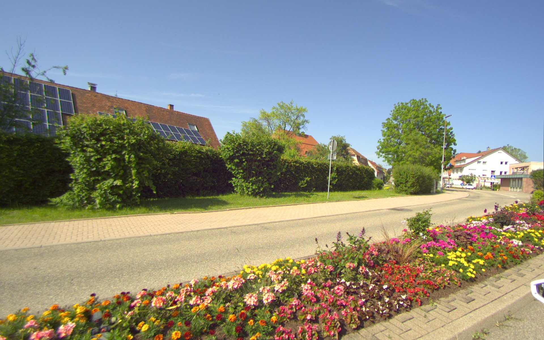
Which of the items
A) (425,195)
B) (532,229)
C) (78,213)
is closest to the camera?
(532,229)

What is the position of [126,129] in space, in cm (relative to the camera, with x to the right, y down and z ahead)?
(-470, -132, 890)

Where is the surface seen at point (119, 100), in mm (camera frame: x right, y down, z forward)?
(-16788, -7436, 30224)

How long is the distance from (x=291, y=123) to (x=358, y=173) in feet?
88.7

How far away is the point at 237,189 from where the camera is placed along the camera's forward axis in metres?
13.2

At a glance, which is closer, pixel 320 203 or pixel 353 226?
pixel 353 226

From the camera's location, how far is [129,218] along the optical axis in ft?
26.2

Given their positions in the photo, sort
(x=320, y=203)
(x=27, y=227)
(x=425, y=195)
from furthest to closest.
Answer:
(x=425, y=195) > (x=320, y=203) > (x=27, y=227)

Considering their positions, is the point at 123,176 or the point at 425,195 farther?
the point at 425,195

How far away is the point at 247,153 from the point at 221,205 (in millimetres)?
2805

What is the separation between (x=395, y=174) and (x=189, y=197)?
51.4ft

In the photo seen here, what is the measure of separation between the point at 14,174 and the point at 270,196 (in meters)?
9.22

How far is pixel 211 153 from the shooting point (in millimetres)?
14114

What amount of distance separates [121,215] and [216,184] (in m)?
6.41

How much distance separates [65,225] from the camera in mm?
7041

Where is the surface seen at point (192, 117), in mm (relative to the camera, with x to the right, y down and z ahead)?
(-10781, -6970, 37038)

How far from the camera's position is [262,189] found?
1344 cm

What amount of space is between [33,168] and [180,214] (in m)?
4.90

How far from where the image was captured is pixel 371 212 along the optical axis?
10.8 meters

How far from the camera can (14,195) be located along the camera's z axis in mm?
8786

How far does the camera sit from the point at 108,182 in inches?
337

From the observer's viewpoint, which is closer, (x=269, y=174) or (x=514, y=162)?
(x=269, y=174)

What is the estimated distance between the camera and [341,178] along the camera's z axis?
2213 cm
